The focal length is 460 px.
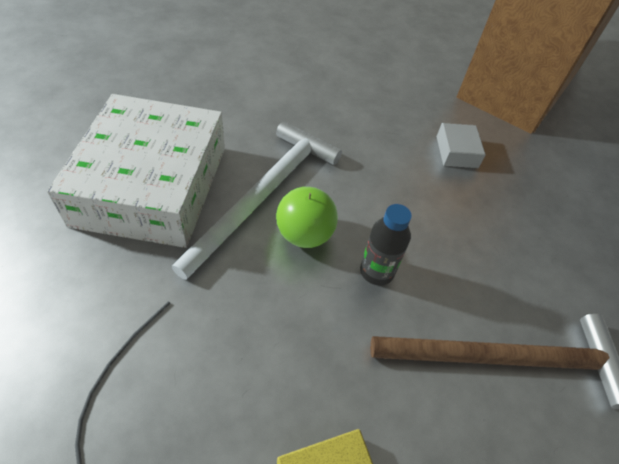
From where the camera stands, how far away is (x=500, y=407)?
1.752 feet

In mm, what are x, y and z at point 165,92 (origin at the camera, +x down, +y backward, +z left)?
(-248, -821, 254)

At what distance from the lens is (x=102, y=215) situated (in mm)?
597

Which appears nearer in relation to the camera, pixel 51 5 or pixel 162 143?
pixel 162 143

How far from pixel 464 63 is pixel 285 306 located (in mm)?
669

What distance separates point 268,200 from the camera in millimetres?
691

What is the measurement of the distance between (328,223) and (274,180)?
5.21 inches

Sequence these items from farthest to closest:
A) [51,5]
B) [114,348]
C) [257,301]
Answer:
[51,5], [257,301], [114,348]

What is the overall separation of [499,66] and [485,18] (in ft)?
1.18

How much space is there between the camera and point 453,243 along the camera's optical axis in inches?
26.42

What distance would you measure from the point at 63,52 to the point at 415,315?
78.7 cm

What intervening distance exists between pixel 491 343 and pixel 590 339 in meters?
0.13

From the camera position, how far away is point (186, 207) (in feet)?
1.95

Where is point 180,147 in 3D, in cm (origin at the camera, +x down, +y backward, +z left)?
(-11.6, -63.6, 17.8)

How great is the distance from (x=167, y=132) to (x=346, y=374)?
40.7 centimetres

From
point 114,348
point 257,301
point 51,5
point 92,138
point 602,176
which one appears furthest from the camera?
point 51,5

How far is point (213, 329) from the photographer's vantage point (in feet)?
1.84

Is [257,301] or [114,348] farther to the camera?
[257,301]

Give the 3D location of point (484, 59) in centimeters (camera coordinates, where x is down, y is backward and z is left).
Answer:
(-29.9, -80.3, -30.3)

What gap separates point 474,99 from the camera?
0.86m

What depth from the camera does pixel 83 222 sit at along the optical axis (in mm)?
616

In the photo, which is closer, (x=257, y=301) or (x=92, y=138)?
(x=257, y=301)

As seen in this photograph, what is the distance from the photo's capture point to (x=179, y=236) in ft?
2.00
